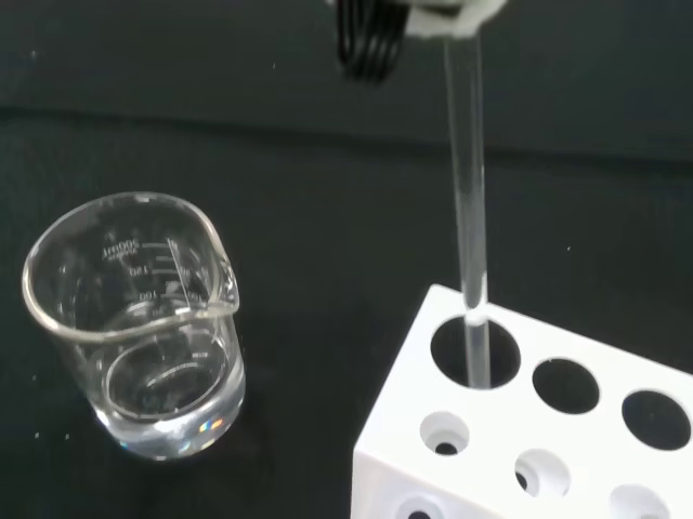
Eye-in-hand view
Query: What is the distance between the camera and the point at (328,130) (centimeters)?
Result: approx. 43.4 cm
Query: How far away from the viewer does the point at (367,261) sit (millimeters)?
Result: approx. 364 mm
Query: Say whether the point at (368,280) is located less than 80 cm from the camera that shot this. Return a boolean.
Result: true
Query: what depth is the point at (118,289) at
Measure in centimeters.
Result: approx. 28.2 cm
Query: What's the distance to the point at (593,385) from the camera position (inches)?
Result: approx. 8.7 in
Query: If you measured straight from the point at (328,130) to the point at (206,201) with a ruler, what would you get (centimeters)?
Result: approx. 9.8 cm
